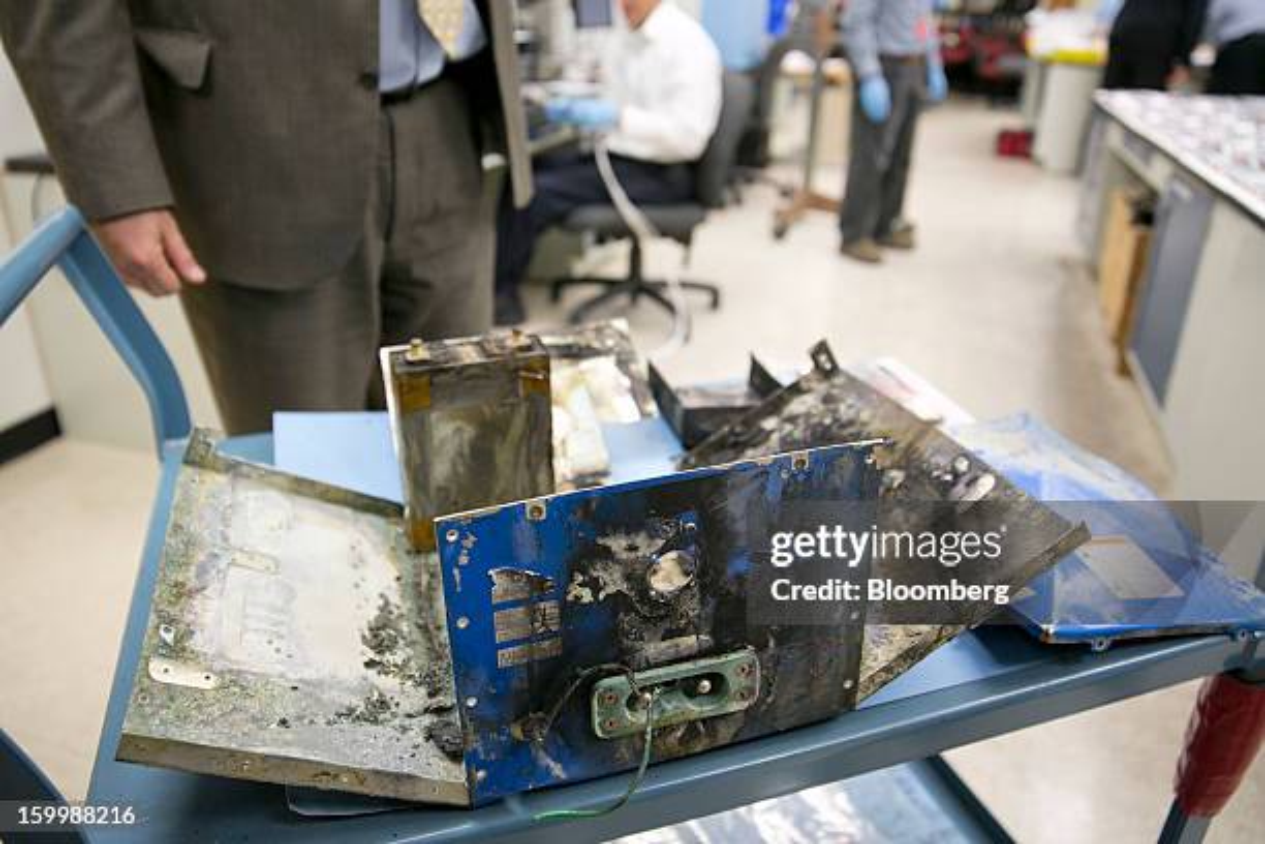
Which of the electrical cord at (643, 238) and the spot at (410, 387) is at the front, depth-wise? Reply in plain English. The spot at (410, 387) is in front.
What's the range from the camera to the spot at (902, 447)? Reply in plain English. The depth is 113.2 centimeters.
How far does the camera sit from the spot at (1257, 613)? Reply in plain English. Maybe 108.3 centimeters.
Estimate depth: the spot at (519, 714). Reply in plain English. Close to 96.1 centimeters.
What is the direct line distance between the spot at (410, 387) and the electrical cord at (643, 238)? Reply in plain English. Straight line: 161.3 centimeters.
